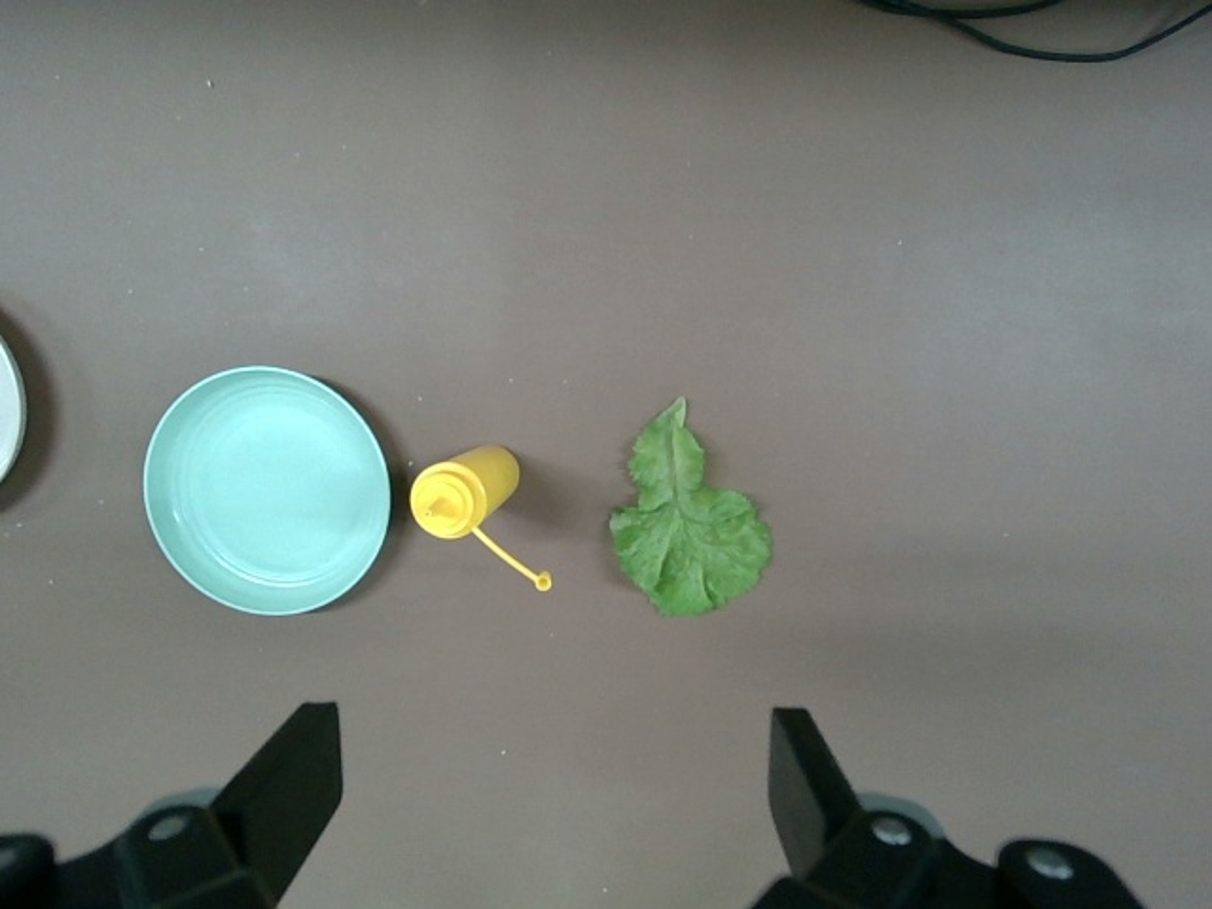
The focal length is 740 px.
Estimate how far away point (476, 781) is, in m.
0.62
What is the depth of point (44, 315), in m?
0.59
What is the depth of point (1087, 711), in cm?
59.4
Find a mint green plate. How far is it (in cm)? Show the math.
Position in the image: (267, 487)
Endpoints: (267, 368), (267, 614)
Apparent size = 614 - 368 = 246 px
Actual size ≈ 19.7 cm
Distance = focal length × actual size / apparent size = 740 × 19.7 / 246 = 59.3 cm
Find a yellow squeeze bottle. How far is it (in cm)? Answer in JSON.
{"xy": [461, 491], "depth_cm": 43.9}
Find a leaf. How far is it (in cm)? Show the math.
Position in the image: (692, 544)
Endpoints: (634, 455), (729, 599)
Apparent size = √((729 - 634)² + (599 - 455)²) = 173 px
Actual size ≈ 13.8 cm
Distance = focal length × actual size / apparent size = 740 × 13.8 / 173 = 59.0 cm
